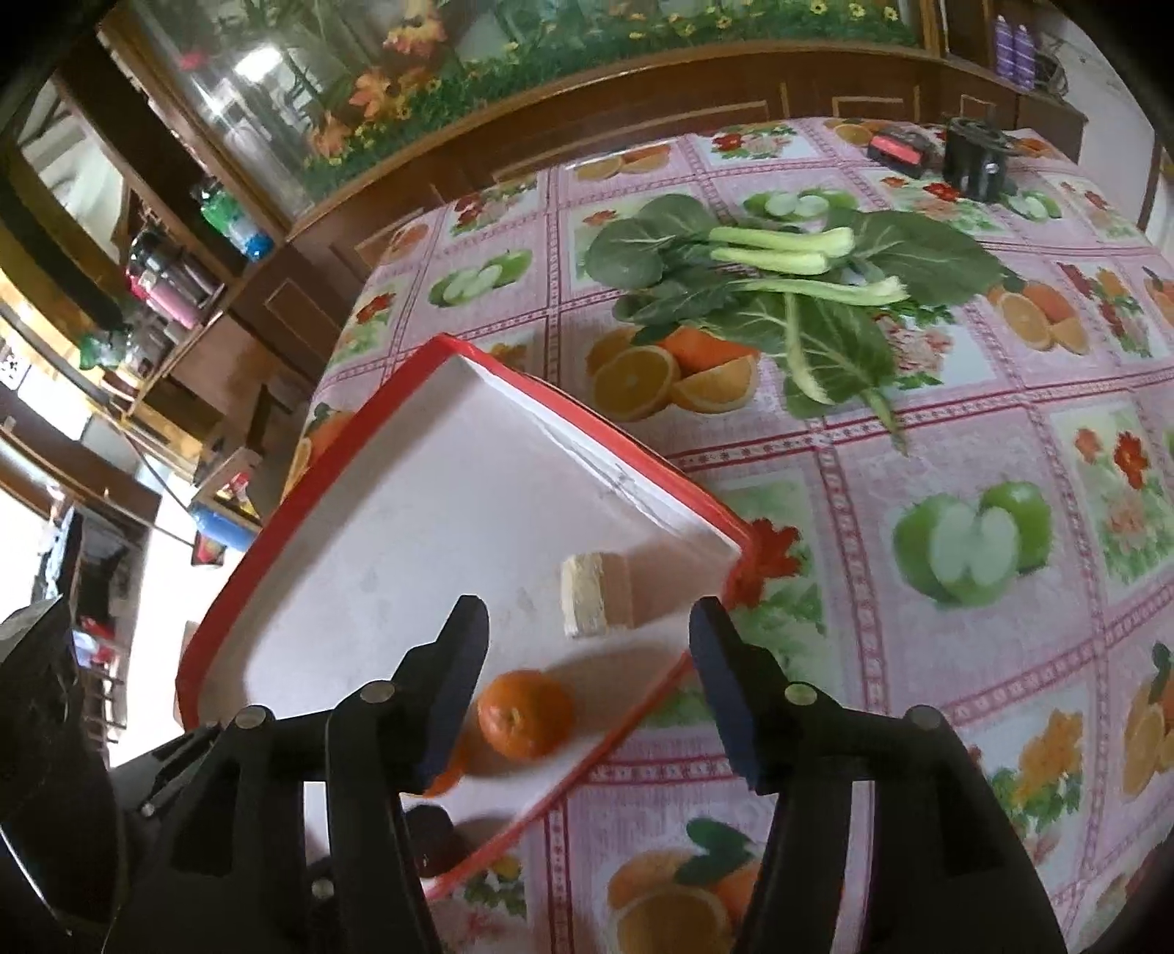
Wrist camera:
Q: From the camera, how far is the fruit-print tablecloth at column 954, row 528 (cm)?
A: 13.2 centimeters.
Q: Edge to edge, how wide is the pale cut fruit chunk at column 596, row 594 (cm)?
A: 2.4 centimeters.
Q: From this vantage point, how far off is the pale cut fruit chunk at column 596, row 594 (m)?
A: 0.145 meters.
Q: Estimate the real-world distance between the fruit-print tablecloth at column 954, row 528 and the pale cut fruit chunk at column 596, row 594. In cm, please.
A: 14.3 centimeters.
